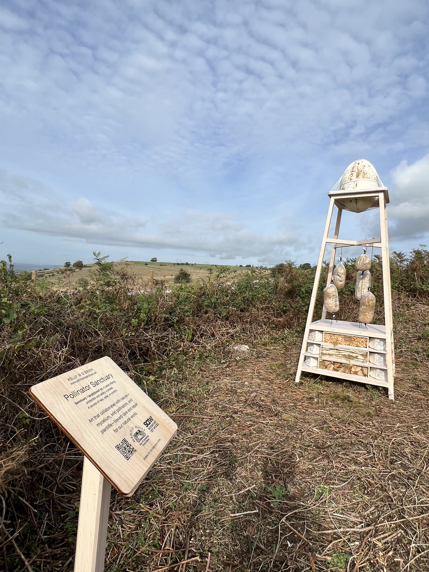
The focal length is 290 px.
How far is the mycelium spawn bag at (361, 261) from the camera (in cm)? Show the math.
Edges: (364, 252), (364, 271)
Physical span: about 26.9 cm
Span in the image = 271 - 252 = 19 px
Depth = focal length * physical span / span in the image = 290 * 26.9 / 19 = 410.6 cm
